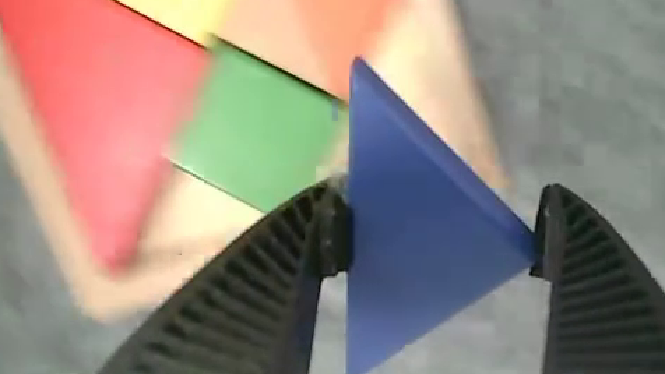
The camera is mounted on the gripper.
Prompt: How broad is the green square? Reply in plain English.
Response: It measures about 3.5cm.

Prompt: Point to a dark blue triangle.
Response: (412,218)

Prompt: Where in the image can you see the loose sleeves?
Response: I can't spot any loose sleeves.

